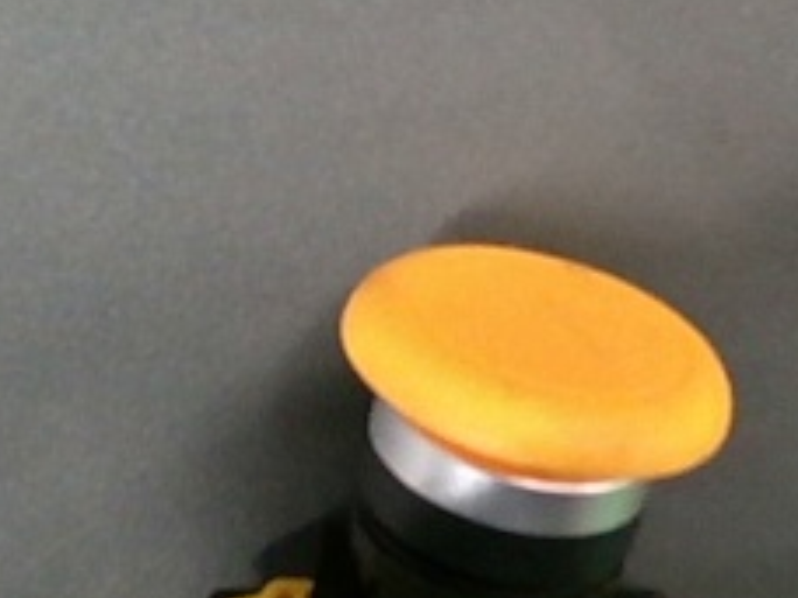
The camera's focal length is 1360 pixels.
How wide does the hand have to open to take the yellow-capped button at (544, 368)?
Probably around 36 millimetres.

